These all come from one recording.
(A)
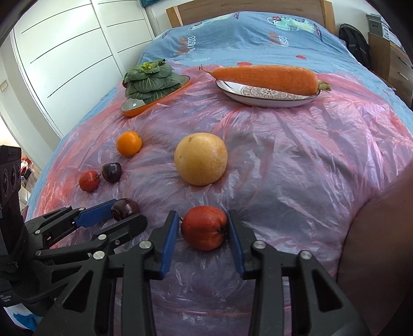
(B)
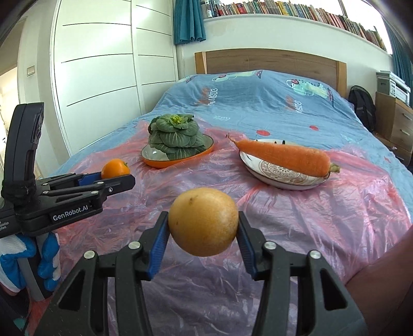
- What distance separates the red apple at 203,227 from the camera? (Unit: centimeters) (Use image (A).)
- 10.0 cm.
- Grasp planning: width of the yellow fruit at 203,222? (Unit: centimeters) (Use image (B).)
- 4.7 cm.
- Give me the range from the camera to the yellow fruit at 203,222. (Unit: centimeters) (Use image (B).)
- 9.1 cm.
